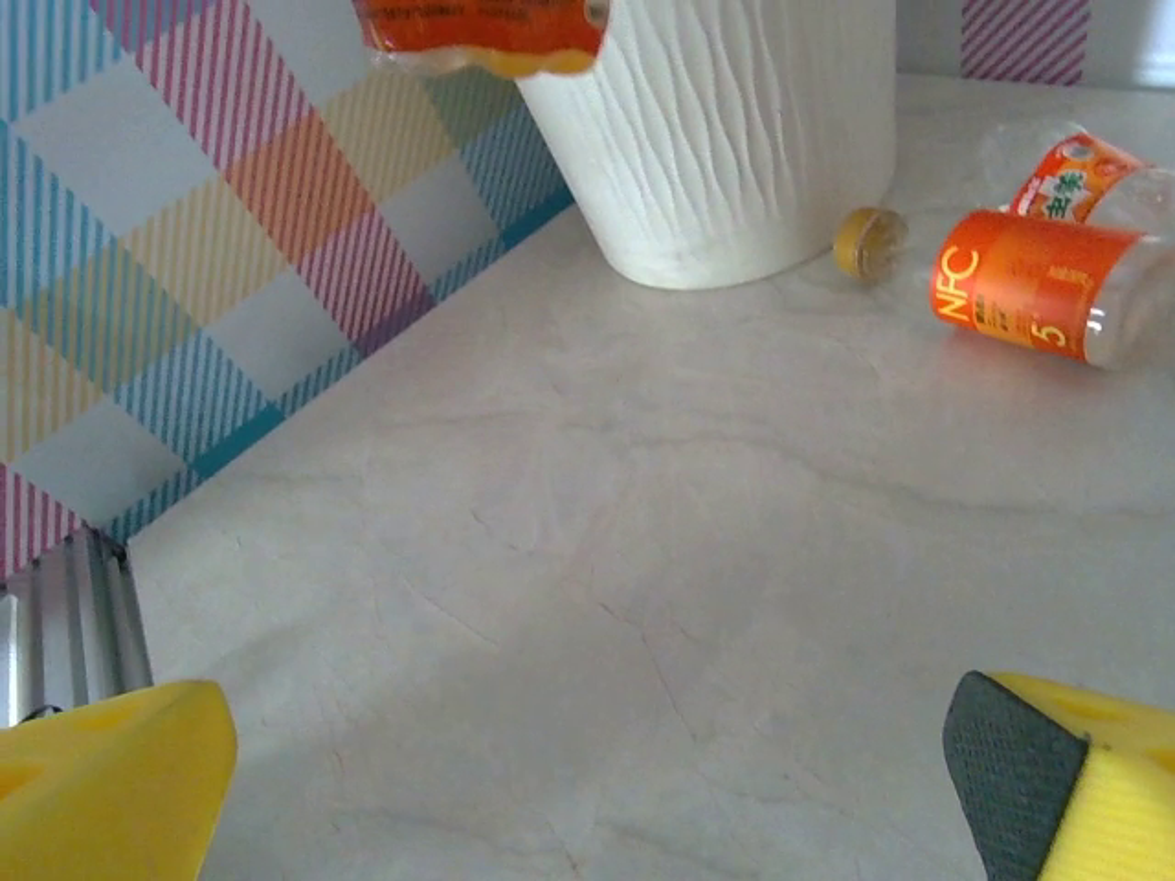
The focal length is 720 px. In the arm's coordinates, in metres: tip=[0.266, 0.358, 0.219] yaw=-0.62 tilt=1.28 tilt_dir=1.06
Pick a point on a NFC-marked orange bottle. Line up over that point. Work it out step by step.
NFC-marked orange bottle: pixel (1029, 285)
Spot straight below the gripper: below the picture
Gap right in the picture ~ 0.158 m
Gap up in the picture ~ 0.236 m
Picture right, in the arm's axes = (cos(yaw), sin(yaw)) = (cos(-0.62), sin(-0.62)) = (0.814, -0.581)
Picture up, in the arm's axes = (-sin(yaw), cos(yaw)) = (0.581, 0.814)
Move = gap right * picture right + gap up * picture up = 0.158 * (0.814, -0.581) + 0.236 * (0.581, 0.814) = (0.266, 0.100) m
Target = tip + move = (0.266, 0.358) + (0.266, 0.100) = (0.532, 0.458) m
Distance to move = sqrt(0.266**2 + 0.100**2) = 0.284 m
Lined up to begin with (within 0.02 m)? 0.284 >= 0.02, so no
